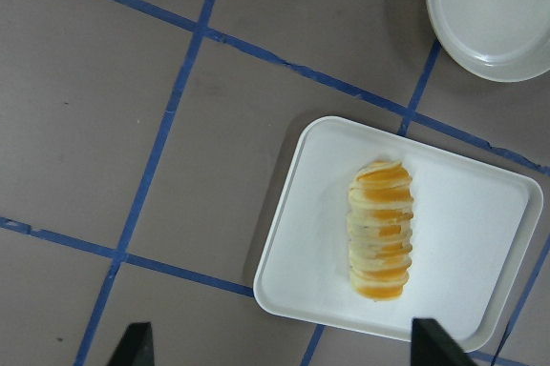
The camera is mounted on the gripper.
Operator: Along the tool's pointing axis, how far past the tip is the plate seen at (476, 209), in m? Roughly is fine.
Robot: around 0.35 m
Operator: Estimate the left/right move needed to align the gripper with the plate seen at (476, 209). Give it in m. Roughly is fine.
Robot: 0.25 m right
